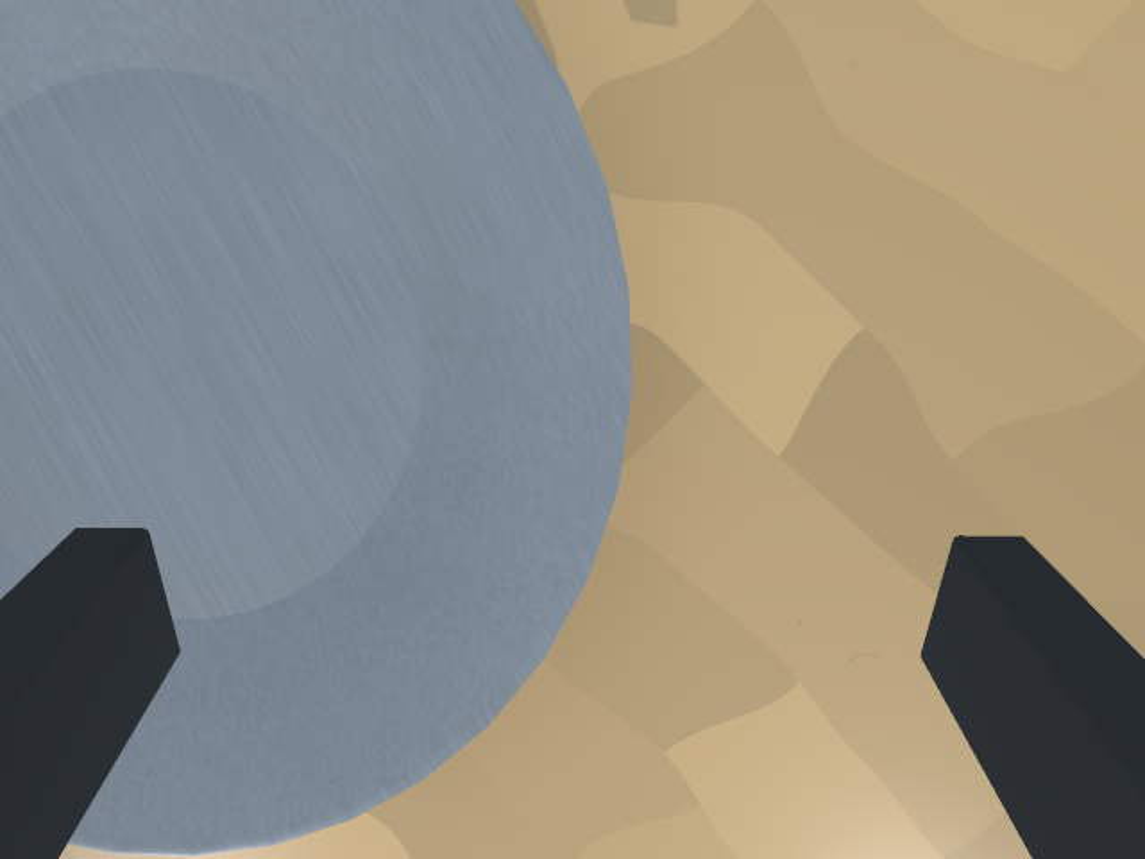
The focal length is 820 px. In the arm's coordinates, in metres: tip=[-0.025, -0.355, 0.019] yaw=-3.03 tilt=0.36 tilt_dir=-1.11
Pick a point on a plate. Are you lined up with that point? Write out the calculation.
Plate: at (306, 378)
Where the gripper would land: (597, 485)
Gap right in the image ~ -0.067 m
Gap up in the image ~ 0.018 m
Image right, in the arm's axes = (cos(yaw), sin(yaw)) = (cos(-3.03), sin(-3.03)) = (-0.994, -0.111)
Image up, in the arm's axes = (-sin(yaw), cos(yaw)) = (0.111, -0.994)
Move = gap right * image right + gap up * image up = -0.067 * (-0.994, -0.111) + 0.018 * (0.111, -0.994) = (0.069, -0.010) m
Target = tip + move = (-0.025, -0.355) + (0.069, -0.010) = (0.044, -0.365) m
Distance to move = sqrt(0.069**2 + (-0.010)**2) = 0.070 m
Lined up (within 0.02 m)? 0.070 >= 0.02, so no
